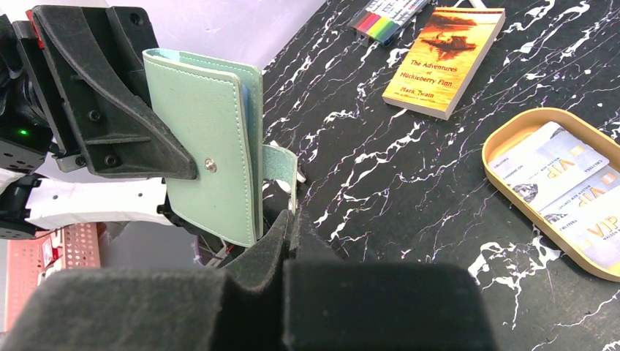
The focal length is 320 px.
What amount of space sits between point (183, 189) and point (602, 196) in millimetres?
398

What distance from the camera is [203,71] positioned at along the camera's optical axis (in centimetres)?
14.2

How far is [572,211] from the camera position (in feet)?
1.074

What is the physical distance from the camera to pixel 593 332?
11.65 inches

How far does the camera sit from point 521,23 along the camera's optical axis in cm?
44.6

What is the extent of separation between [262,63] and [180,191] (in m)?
0.585

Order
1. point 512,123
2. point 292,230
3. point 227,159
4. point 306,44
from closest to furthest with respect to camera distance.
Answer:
point 292,230
point 227,159
point 512,123
point 306,44

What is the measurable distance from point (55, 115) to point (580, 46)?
0.553 meters

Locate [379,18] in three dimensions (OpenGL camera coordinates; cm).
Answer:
(12.4, 28.9, -56.8)

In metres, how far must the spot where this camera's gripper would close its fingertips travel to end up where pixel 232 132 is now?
0.049

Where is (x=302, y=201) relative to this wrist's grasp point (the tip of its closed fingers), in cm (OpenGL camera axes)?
(-0.6, -1.9, -37.0)

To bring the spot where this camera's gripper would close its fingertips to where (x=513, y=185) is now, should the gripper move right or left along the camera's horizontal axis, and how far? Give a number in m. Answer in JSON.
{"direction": "right", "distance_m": 0.236}

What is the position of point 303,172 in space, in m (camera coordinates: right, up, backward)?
(-0.011, 0.011, -0.541)

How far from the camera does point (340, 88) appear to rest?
0.571 metres

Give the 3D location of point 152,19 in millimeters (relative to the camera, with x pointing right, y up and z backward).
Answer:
(-291, 294, -579)

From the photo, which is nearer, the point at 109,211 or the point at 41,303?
the point at 41,303

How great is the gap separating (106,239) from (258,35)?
610 mm

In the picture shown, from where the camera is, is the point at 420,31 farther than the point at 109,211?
Yes

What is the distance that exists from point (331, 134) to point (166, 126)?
1.260 ft

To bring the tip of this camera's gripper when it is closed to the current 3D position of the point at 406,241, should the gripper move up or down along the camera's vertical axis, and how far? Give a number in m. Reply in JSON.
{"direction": "down", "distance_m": 0.064}

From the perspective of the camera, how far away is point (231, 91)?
138mm

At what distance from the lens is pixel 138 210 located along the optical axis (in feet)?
1.477

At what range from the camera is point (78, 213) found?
0.450 m

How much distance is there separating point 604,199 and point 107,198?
608 mm

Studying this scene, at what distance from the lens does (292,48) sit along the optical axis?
0.685 meters

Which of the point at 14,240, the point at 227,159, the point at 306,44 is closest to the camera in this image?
the point at 227,159

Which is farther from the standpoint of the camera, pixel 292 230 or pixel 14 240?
pixel 14 240
